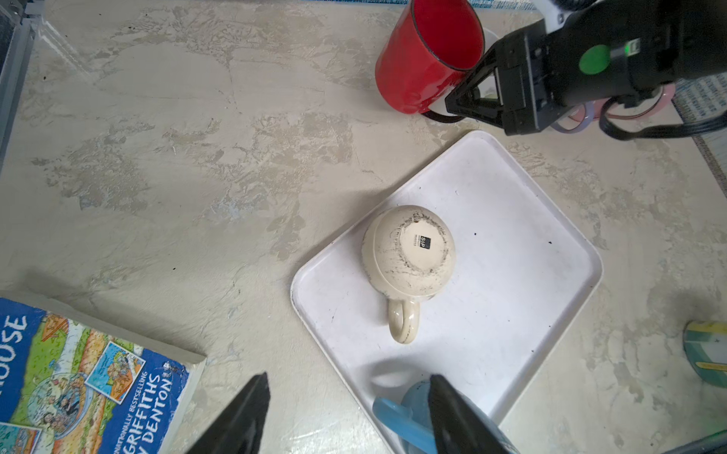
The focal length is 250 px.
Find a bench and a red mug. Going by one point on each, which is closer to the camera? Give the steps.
Bench: pixel (197, 138), depth ~ 34.5 cm
Red mug: pixel (424, 58), depth ~ 23.7 cm
Compare the depths: 23.7 < 34.5
Closer: red mug
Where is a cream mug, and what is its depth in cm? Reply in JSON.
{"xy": [409, 251], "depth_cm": 24.4}
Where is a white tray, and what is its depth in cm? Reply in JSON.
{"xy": [530, 220], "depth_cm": 38.0}
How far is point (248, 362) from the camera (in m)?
0.278
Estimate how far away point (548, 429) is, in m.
0.301
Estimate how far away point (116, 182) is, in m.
0.313
